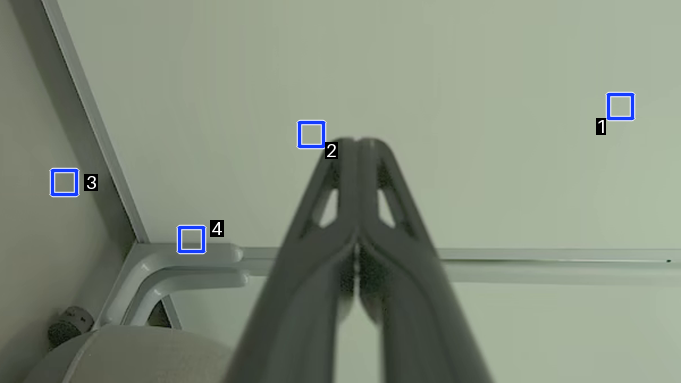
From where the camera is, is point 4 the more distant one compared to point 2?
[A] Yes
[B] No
[A] Yes
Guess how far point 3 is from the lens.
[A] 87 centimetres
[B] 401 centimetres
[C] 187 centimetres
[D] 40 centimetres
[A] 87 centimetres
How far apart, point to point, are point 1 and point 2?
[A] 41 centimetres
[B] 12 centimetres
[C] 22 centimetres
[A] 41 centimetres
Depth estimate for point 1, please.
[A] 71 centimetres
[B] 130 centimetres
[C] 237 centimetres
[A] 71 centimetres
